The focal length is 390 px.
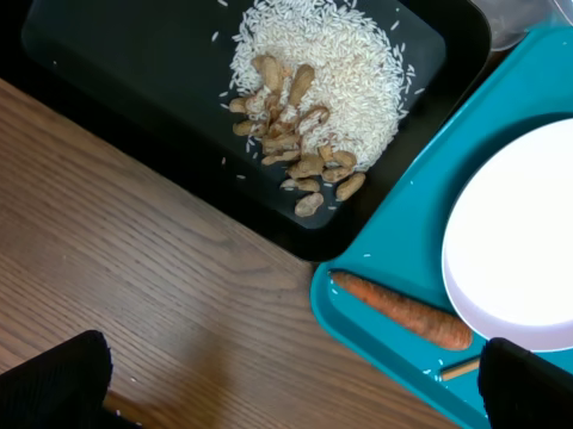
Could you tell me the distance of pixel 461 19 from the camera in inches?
9.12

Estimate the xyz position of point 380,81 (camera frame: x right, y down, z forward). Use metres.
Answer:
(0.064, -0.091, 0.263)

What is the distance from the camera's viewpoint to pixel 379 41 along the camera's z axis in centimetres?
25.8

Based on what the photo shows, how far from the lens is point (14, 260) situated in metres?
0.310

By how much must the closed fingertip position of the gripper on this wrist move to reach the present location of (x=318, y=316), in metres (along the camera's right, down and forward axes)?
(0.024, 0.047, 0.213)

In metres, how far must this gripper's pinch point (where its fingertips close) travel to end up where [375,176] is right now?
0.204

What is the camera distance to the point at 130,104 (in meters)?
0.272

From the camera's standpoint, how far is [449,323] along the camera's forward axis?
31.2cm

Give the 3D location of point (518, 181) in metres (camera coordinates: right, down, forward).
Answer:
(0.176, -0.025, 0.287)

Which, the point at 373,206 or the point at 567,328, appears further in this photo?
the point at 567,328

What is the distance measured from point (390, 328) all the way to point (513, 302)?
10.6cm

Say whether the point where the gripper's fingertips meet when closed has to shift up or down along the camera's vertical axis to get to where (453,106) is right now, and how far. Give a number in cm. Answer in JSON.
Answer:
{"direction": "up", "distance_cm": 10.2}

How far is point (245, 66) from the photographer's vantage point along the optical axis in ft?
0.855

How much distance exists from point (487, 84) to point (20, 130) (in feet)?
1.065

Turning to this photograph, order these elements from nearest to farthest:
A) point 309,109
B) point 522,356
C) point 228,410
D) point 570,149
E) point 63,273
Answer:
1. point 522,356
2. point 309,109
3. point 570,149
4. point 63,273
5. point 228,410

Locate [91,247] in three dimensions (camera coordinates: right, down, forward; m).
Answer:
(-0.153, 0.026, 0.307)

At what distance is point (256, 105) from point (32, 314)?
25.5 cm

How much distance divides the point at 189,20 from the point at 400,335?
0.957 feet

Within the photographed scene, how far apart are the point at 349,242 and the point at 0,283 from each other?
0.920ft

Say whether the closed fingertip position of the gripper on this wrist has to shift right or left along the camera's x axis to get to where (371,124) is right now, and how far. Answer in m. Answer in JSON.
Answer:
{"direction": "right", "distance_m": 0.058}

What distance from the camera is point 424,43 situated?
259 millimetres

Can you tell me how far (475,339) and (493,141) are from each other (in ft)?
0.559

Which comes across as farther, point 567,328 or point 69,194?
point 567,328

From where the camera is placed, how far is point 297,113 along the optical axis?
0.261m

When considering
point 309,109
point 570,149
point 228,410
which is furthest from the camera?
point 228,410

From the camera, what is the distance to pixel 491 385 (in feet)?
0.292

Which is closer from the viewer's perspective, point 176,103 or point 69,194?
point 176,103
